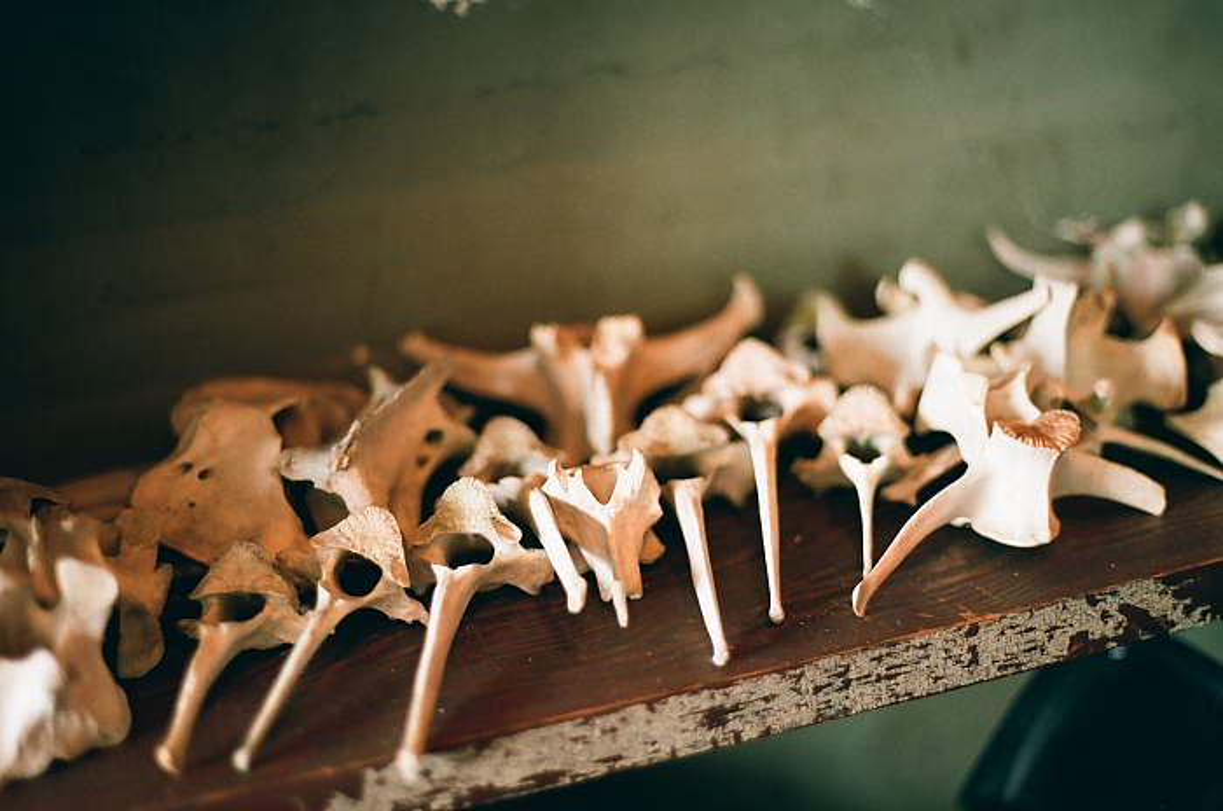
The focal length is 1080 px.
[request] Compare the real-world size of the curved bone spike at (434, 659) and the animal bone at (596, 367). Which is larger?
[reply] the animal bone
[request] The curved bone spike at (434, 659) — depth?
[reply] 17.2 inches
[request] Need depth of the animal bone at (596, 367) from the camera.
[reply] 21.8 inches
